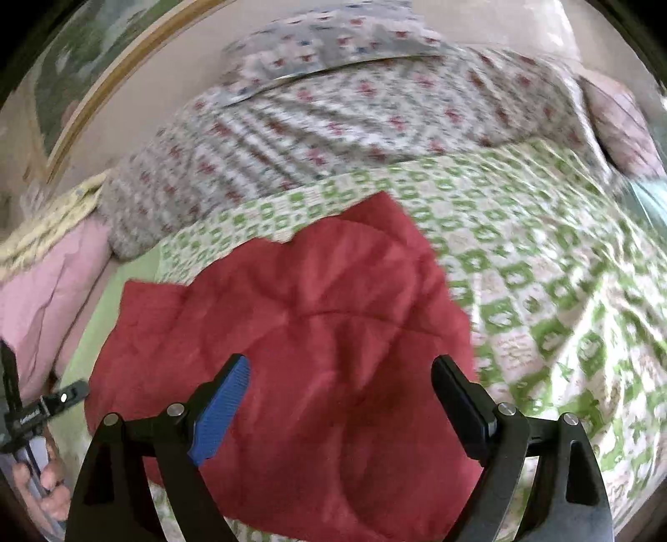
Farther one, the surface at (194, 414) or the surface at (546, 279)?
The surface at (546, 279), I'd say.

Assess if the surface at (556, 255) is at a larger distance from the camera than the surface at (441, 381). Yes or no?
yes

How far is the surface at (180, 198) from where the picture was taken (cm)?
Roughly 58.3 cm from the viewpoint.

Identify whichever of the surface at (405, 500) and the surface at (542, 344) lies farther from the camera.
The farther one is the surface at (542, 344).

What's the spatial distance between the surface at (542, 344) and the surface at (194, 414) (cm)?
About 25.1 cm apart.

